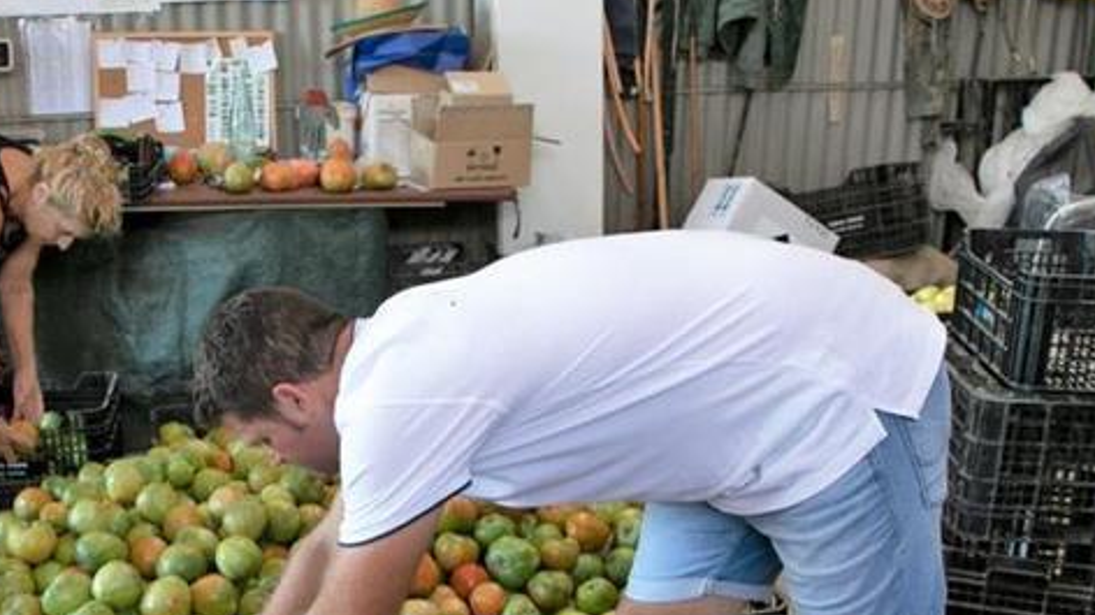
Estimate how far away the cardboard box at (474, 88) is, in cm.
581.2
